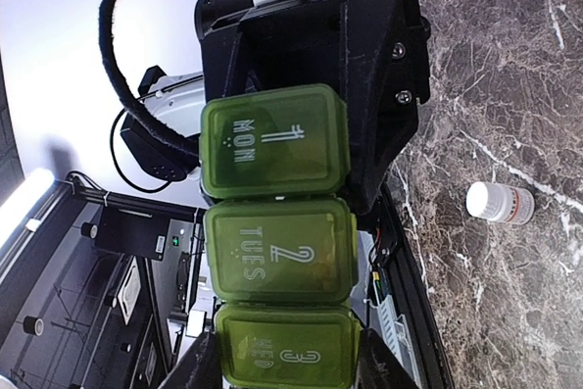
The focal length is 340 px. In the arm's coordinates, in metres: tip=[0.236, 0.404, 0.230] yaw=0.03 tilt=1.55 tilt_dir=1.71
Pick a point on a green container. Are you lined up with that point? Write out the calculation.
Green container: at (289, 349)
Going straight down, the gripper lands at: (286, 346)
Offset right in the picture: about 0.008 m
Offset up in the picture: about -0.005 m
Picture right, in the arm's axes = (cos(yaw), sin(yaw)) = (cos(0.03), sin(0.03)) = (1.000, 0.030)
Picture up, in the arm's axes = (-sin(yaw), cos(yaw)) = (-0.030, 1.000)
Move = offset right * picture right + offset up * picture up = 0.008 * (1.000, 0.030) + (-0.005) * (-0.030, 1.000) = (0.008, -0.005) m
New position = tip + move = (0.236, 0.404) + (0.008, -0.005) = (0.244, 0.399) m
Length of the move = sqrt(0.008^2 + (-0.005)^2) = 0.009 m
Lined up (within 0.02 m)? 0.009 < 0.02, so yes
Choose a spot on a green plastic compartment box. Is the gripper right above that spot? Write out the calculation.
Green plastic compartment box: at (278, 141)
Going straight down, the gripper lands at: (286, 346)
Offset right in the picture: about 0.054 m (measured in the arm's xy plane; from this camera angle, the point appears left of the landing spot)
Offset up in the picture: about 0.027 m
Picture right, in the arm's axes = (cos(yaw), sin(yaw)) = (cos(0.03), sin(0.03)) = (1.000, 0.030)
Picture up, in the arm's axes = (-sin(yaw), cos(yaw)) = (-0.030, 1.000)
Move = offset right * picture right + offset up * picture up = 0.054 * (1.000, 0.030) + 0.027 * (-0.030, 1.000) = (0.053, 0.029) m
New position = tip + move = (0.236, 0.404) + (0.053, 0.029) = (0.289, 0.433) m
Length of the move = sqrt(0.053^2 + 0.029^2) = 0.060 m
Lined up (within 0.02 m)? 0.060 >= 0.02, so no
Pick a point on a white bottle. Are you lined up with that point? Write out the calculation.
White bottle: at (494, 202)
Going straight down, the gripper lands at: (286, 346)
Offset right in the picture: about -0.009 m (measured in the arm's xy plane; from this camera angle, the point appears right of the landing spot)
Offset up in the picture: about 0.133 m
Picture right, in the arm's axes = (cos(yaw), sin(yaw)) = (cos(0.03), sin(0.03)) = (1.000, 0.030)
Picture up, in the arm's axes = (-sin(yaw), cos(yaw)) = (-0.030, 1.000)
Move = offset right * picture right + offset up * picture up = -0.009 * (1.000, 0.030) + 0.133 * (-0.030, 1.000) = (-0.013, 0.133) m
New position = tip + move = (0.236, 0.404) + (-0.013, 0.133) = (0.223, 0.537) m
Length of the move = sqrt((-0.013)^2 + 0.133^2) = 0.134 m
Lined up (within 0.02 m)? 0.134 >= 0.02, so no
